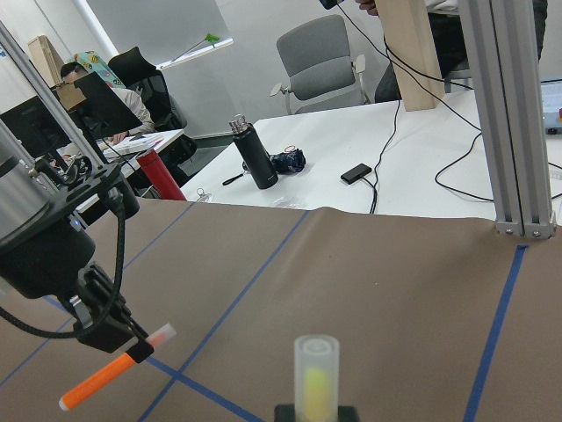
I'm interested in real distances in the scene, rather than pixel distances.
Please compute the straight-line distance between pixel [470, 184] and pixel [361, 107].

655 mm

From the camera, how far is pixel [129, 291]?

876 mm

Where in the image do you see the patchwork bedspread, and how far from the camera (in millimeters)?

no patchwork bedspread in this image

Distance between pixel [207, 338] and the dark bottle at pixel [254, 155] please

631 mm

